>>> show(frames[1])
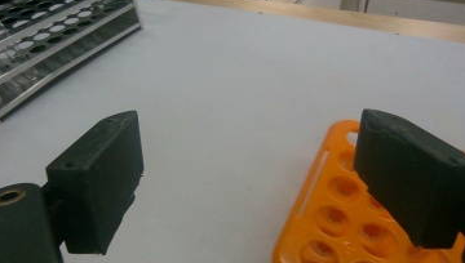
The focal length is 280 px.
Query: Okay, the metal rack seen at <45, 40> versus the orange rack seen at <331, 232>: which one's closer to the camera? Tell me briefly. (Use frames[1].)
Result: the orange rack
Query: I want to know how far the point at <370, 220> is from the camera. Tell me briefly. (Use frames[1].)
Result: It's about 148 mm away.
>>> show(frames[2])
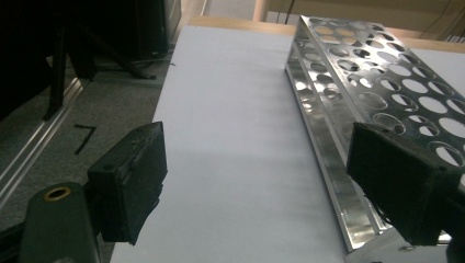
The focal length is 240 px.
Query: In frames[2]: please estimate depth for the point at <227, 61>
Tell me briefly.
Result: Estimated at 329 mm.
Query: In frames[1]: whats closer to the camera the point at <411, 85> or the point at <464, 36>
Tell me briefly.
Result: The point at <411, 85> is nearer.
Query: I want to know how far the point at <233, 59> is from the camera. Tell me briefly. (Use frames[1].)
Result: Close to 357 mm.
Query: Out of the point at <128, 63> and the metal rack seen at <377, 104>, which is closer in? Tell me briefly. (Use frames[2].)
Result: The metal rack seen at <377, 104> is the nearer one.
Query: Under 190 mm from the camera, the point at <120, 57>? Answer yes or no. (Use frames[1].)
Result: no
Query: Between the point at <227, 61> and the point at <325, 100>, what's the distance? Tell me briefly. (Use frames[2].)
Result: My estimate is 164 mm.
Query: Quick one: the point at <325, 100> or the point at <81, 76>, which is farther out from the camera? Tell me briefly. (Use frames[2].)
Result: The point at <81, 76> is further away.
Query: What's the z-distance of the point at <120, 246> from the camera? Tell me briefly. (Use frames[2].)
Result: 151 mm.
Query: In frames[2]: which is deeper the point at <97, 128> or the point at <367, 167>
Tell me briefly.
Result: That would be the point at <97, 128>.
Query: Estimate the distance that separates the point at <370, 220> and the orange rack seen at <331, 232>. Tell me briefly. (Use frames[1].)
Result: Approximately 22 mm.
